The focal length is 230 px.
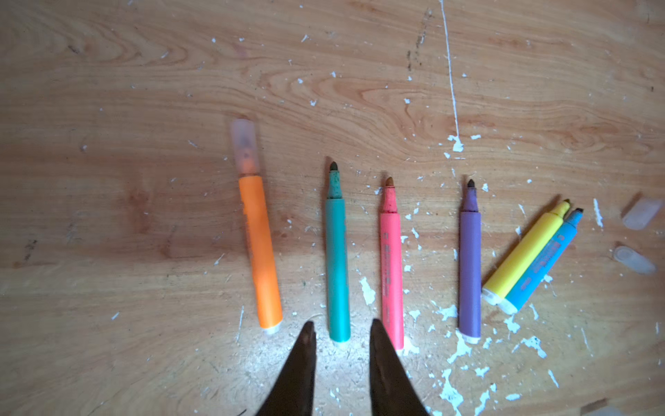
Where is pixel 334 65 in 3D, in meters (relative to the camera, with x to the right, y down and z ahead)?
(-0.003, -0.099, 0.184)

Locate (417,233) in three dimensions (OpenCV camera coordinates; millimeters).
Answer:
(66, 25, 193)

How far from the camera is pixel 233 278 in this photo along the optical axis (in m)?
0.16

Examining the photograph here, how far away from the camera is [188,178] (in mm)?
158

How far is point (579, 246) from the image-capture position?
0.23 m

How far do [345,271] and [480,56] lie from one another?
0.22m

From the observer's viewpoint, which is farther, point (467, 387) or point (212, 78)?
point (467, 387)

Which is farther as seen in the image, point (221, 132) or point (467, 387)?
point (467, 387)

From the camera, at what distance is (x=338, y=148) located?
182mm

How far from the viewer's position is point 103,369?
5.64 inches

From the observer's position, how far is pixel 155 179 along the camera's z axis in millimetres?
154

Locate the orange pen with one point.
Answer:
(260, 252)

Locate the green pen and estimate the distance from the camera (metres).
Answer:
[338, 266], 0.166 metres

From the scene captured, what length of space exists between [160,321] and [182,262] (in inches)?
1.44

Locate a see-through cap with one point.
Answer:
[245,147]

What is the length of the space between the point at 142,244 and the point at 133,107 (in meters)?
0.08

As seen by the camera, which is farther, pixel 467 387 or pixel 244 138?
pixel 467 387

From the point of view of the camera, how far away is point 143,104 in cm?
15.4

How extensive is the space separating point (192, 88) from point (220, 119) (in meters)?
0.03

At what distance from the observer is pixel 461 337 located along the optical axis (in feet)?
0.65
